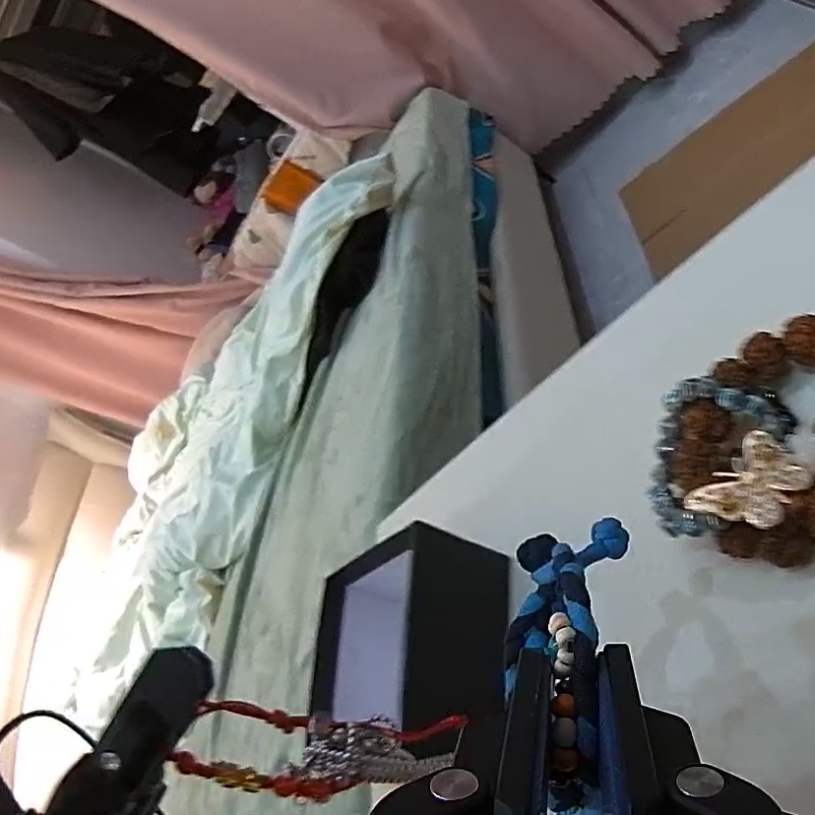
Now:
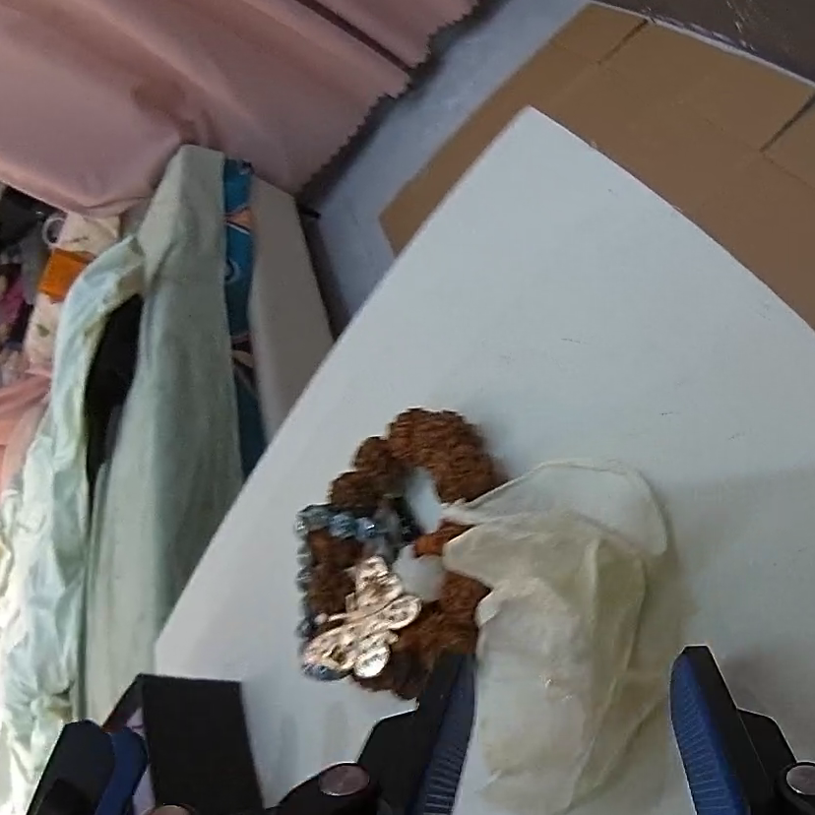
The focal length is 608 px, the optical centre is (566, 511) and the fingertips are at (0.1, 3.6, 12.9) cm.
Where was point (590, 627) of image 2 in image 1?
out of view
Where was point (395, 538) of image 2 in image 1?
[779, 421]
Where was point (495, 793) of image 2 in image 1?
out of view
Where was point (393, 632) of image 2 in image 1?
[784, 493]
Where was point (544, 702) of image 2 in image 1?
out of view
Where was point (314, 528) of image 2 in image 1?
[697, 396]
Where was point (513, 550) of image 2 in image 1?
out of view
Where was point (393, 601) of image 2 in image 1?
[784, 469]
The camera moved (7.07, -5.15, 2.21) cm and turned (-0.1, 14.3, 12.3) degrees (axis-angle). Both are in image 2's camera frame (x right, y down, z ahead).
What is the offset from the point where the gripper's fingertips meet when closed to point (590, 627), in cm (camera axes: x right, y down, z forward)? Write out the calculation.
In image 1: out of view, so can't triangulate
Depth by eye ≈ 12.8 cm
Right of the camera = (x - centre x) · depth / focal length = (590 - 566) · 12.8 / 608 = 0.5 cm
Down from the camera = (y - centre y) · depth / focal length = (627 - 511) · 12.8 / 608 = 2.4 cm
Offset = (right, down, depth) - fingertips = (0.5, 2.4, 12.8) - (0.1, 3.6, 12.9) = (0.4, -1.2, -0.1) cm
Between the fingers? maybe
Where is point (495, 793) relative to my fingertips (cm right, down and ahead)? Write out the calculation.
In image 1: out of view, so can't triangulate
Depth by eye ≈ 14.8 cm
Right of the camera ≈ -1.9 cm
Down from the camera ≈ 7.5 cm
Offset = (right, down, depth) - fingertips = (-1.9, 7.5, 14.8) - (0.1, 3.6, 12.9) = (-2.0, 3.9, 1.9) cm
Between the fingers? no
